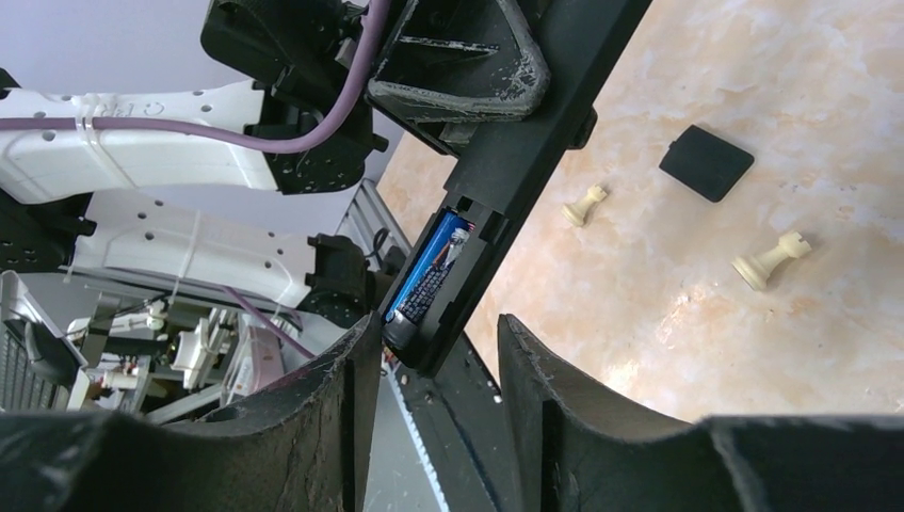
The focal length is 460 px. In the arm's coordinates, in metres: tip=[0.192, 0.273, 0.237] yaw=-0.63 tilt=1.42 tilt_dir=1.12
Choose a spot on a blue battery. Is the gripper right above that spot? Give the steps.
Blue battery: pixel (432, 280)
Spot straight below the gripper: (439, 322)
Gap right in the image ~ 0.005 m
Gap up in the image ~ 0.012 m
Image right, in the arm's axes = (cos(yaw), sin(yaw)) = (cos(-0.63), sin(-0.63)) = (0.808, -0.589)
Image up, in the arm's axes = (-sin(yaw), cos(yaw)) = (0.589, 0.808)
Move = gap right * image right + gap up * image up = 0.005 * (0.808, -0.589) + 0.012 * (0.589, 0.808) = (0.011, 0.007) m
Target = tip + move = (0.192, 0.273) + (0.011, 0.007) = (0.203, 0.280) m
Distance to move = sqrt(0.011**2 + 0.007**2) = 0.013 m
Lined up (within 0.02 m)? 0.013 < 0.02, so yes
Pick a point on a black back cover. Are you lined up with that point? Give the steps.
Black back cover: pixel (706, 162)
Spot straight below the gripper: (439, 322)
Gap right in the image ~ 0.029 m
Gap up in the image ~ 0.159 m
Image right, in the arm's axes = (cos(yaw), sin(yaw)) = (cos(-0.63), sin(-0.63)) = (0.808, -0.589)
Image up, in the arm's axes = (-sin(yaw), cos(yaw)) = (0.589, 0.808)
Move = gap right * image right + gap up * image up = 0.029 * (0.808, -0.589) + 0.159 * (0.589, 0.808) = (0.117, 0.111) m
Target = tip + move = (0.192, 0.273) + (0.117, 0.111) = (0.309, 0.384) m
Distance to move = sqrt(0.117**2 + 0.111**2) = 0.161 m
Lined up (within 0.02 m)? 0.161 >= 0.02, so no
